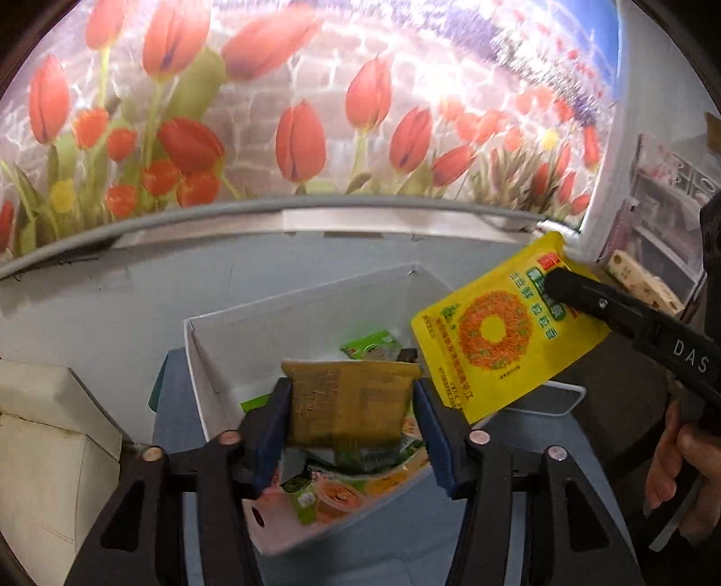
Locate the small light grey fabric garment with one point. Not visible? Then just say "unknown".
unknown

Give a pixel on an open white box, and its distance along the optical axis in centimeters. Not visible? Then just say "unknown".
(293, 311), 29 centimetres

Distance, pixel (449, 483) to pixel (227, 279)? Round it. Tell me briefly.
Just about 39 centimetres.

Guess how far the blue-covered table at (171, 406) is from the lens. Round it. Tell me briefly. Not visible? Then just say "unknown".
27 centimetres or so.

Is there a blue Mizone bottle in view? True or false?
False.

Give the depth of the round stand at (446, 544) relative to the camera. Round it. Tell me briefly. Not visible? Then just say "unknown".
unknown

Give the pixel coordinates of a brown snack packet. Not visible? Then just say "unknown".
(349, 406)

